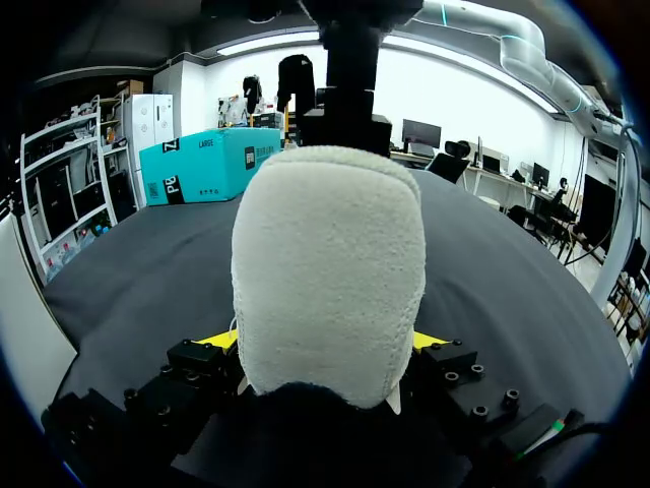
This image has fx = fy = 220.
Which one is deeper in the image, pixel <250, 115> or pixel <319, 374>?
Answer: Pixel <250, 115>, by depth.
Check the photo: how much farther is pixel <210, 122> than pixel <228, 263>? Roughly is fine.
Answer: That's about 2.6 meters.
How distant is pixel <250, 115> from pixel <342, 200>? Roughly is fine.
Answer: Approximately 3.0 meters.
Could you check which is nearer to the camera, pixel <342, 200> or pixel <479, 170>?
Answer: Pixel <342, 200>.
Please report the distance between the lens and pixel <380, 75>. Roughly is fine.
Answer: Roughly 2.3 meters.
